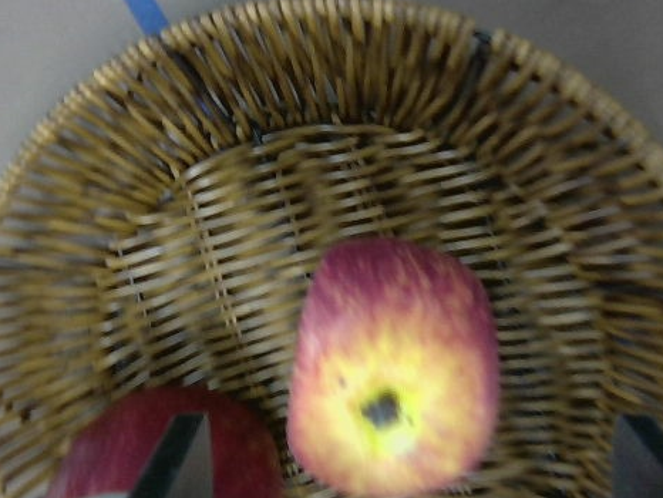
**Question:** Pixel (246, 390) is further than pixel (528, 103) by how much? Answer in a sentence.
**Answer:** It's 2.3 inches farther away.

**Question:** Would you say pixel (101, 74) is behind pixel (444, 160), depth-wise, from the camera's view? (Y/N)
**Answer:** N.

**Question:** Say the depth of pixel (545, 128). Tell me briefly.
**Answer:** Maybe 7.4 inches.

